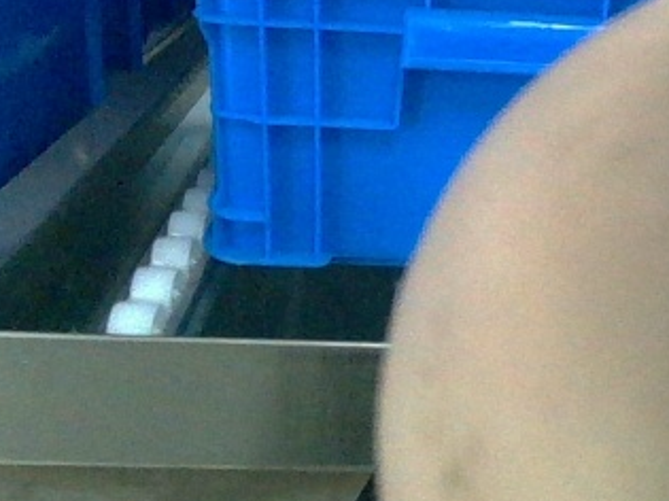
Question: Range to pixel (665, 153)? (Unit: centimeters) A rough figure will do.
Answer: About 6 centimeters.

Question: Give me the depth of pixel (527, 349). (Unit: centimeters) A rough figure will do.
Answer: That's 7 centimeters.

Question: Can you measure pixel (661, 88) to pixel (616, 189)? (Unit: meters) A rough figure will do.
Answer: Just about 0.01 meters.

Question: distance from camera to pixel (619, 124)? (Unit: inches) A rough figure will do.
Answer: About 3 inches from the camera.

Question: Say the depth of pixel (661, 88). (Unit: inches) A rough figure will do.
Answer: It's about 3 inches away.

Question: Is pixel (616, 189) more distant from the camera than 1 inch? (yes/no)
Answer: yes

